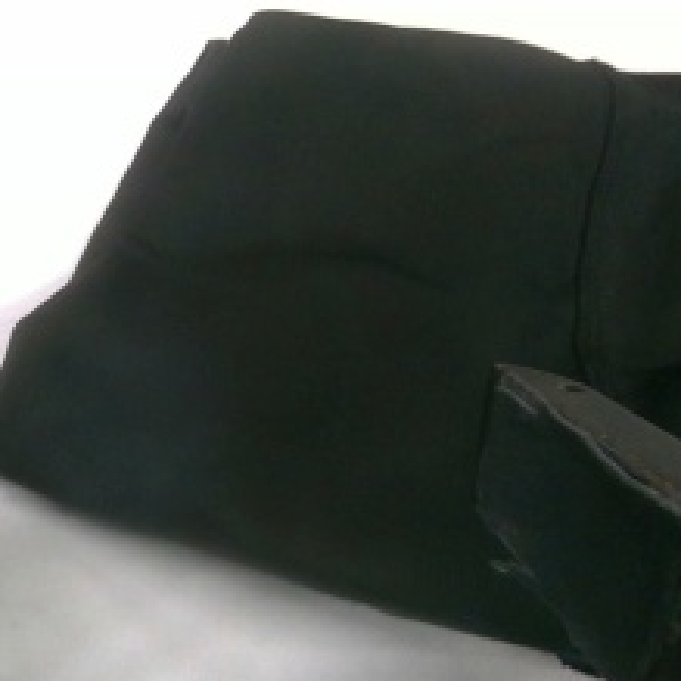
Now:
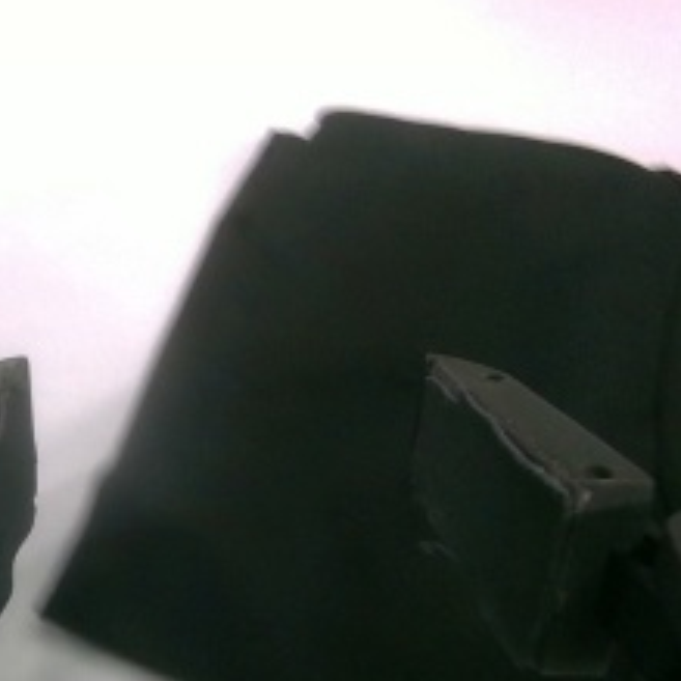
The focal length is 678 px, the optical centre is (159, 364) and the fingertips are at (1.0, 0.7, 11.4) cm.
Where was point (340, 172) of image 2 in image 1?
[270, 67]
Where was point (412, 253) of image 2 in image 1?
[338, 141]
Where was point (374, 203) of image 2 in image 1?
[302, 96]
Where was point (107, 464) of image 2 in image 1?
[36, 320]
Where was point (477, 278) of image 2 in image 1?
[402, 163]
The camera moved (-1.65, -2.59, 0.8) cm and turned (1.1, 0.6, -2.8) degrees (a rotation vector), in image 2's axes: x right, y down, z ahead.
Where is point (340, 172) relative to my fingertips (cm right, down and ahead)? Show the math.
Match in image 1: (270, 67)
Lens distortion: small
Without the rotation = (270, 67) rotated by (-1.1, -0.6, 2.8) degrees = (276, 88)
Shift in y = 88 - 172 = -84 px
Pixels from centre = 88 - 364 = -276 px
Depth = (focal length * move down - pixels from centre * move ahead) / shift = (678 * (-2.59) - (-276) * 0.8) / (-84) = (-1756.02 - (-220.8)) / (-84) = -1535.22 / (-84) = 18.3 cm
Right of the camera = (x - centre x) * depth / focal length = (340 - 159) * 18.3 / 678 = 4.9 cm
Down from the camera = (y - centre y) * depth / focal length = (172 - 364) * 18.3 / 678 = -5.2 cm
Offset = (right, down, depth) - fingertips = (4.9, -5.2, 18.3) - (1.0, 0.7, 11.4) = (3.9, -5.9, 6.9) cm
Between the fingers? no
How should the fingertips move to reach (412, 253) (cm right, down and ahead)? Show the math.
Match in image 1: (338, 141)
Lens distortion: small
Without the rotation = (338, 141) rotated by (-1.1, -0.6, 2.8) degrees = (340, 165)
Shift in y = 165 - 253 = -88 px
Pixels from centre = 165 - 364 = -199 px
Depth = (focal length * move down - pixels from centre * move ahead) / shift = (678 * (-2.59) - (-199) * 0.8) / (-88) = (-1756.02 - (-159.2)) / (-88) = -1596.82 / (-88) = 18.1 cm
Right of the camera = (x - centre x) * depth / focal length = (412 - 159) * 18.1 / 678 = 6.8 cm
Down from the camera = (y - centre y) * depth / focal length = (253 - 364) * 18.1 / 678 = -3.0 cm
Offset = (right, down, depth) - fingertips = (6.8, -3.0, 18.1) - (1.0, 0.7, 11.4) = (5.8, -3.7, 6.7) cm
Between the fingers? no
